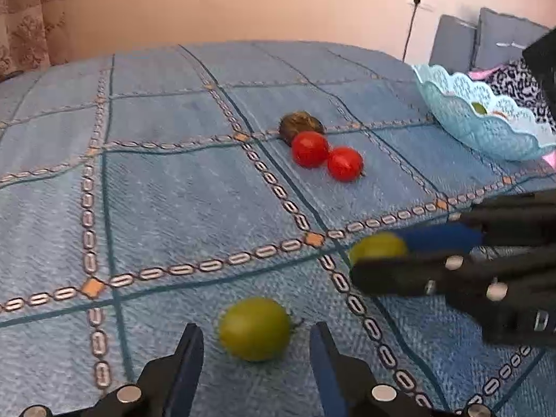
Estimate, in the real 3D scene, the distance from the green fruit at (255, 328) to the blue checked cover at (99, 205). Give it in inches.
5.2
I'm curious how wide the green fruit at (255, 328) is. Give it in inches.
1.1
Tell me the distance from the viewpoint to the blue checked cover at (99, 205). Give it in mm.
188
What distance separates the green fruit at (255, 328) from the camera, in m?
0.124
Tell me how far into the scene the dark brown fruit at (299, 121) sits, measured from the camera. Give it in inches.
10.1
